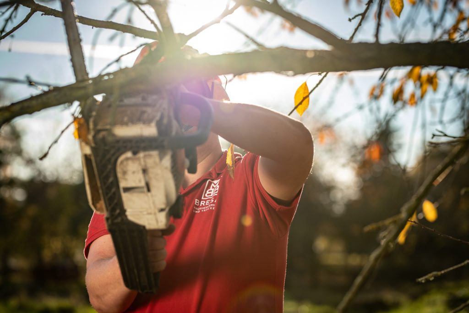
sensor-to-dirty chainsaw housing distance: 905 mm
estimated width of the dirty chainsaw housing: 218 mm
